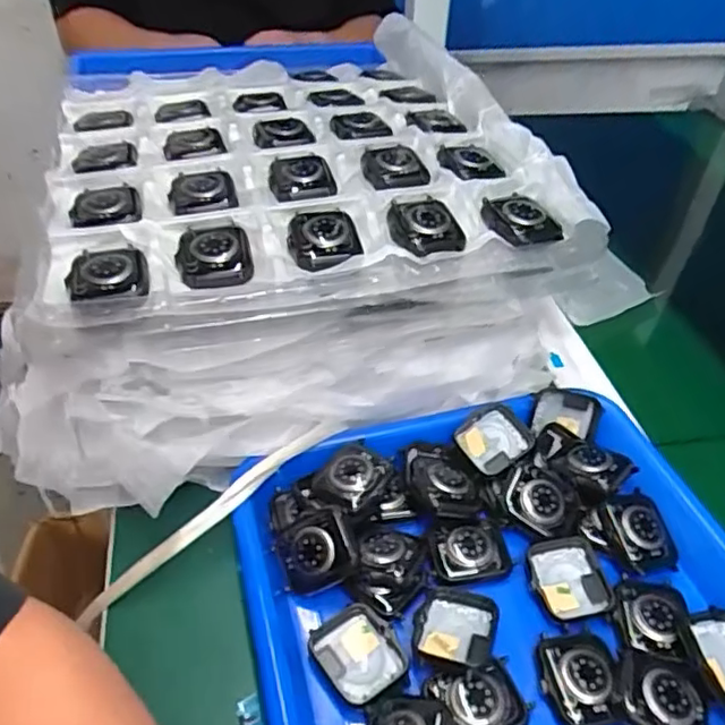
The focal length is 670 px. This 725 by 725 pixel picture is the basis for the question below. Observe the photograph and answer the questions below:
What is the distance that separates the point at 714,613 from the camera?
33.6cm

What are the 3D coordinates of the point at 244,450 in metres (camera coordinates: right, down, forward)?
(-0.067, 0.050, 0.383)

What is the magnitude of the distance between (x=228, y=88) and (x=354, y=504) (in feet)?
1.148

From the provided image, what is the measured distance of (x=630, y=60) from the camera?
57.39 inches

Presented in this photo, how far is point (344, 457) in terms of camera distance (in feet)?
1.267

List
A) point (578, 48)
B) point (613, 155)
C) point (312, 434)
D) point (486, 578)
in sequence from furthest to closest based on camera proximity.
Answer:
1. point (578, 48)
2. point (613, 155)
3. point (312, 434)
4. point (486, 578)

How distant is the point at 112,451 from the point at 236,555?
0.087 metres

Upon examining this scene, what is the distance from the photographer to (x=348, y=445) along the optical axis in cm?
39.9

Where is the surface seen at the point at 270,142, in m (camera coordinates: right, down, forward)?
(-0.061, -0.145, 0.444)

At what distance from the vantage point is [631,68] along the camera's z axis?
1.492 m

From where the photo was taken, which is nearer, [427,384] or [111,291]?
[111,291]

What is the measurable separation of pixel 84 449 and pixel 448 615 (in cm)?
21.2

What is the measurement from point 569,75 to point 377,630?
1459mm

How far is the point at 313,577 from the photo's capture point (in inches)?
13.63

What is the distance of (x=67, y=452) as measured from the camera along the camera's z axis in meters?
0.367

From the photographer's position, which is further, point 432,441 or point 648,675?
point 432,441

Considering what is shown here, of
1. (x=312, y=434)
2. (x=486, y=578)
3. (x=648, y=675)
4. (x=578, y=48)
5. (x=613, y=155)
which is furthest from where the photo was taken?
(x=578, y=48)

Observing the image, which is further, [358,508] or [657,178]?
[657,178]

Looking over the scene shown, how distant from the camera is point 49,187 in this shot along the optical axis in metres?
0.408

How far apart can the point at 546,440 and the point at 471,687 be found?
0.165 meters

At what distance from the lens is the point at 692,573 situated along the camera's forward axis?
369 millimetres

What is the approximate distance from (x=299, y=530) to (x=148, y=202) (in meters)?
0.209

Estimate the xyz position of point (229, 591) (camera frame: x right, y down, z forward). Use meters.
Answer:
(-0.073, 0.125, 0.367)
